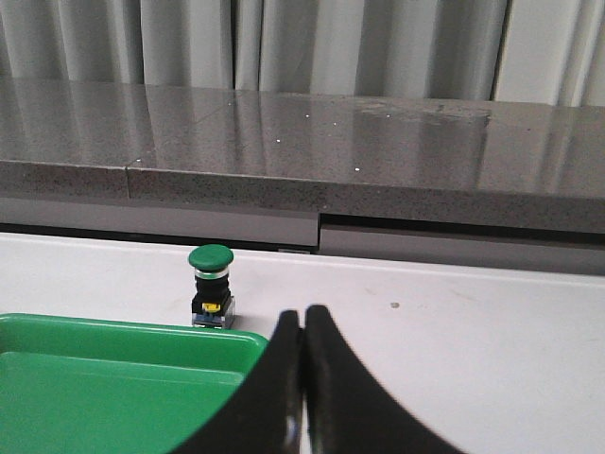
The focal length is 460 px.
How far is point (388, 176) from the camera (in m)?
0.54
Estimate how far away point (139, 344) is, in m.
0.38
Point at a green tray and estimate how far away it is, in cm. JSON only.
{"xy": [89, 385], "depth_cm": 35.9}
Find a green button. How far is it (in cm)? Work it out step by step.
Location: (211, 257)
Edge pixels: (188, 257), (233, 257)
Span in the image = 233 − 188 = 45 px
Actual span ≈ 3.7 cm
Depth = focal length × actual span ÷ span in the image = 460 × 3.7 ÷ 45 = 37.8 cm
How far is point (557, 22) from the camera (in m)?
0.93
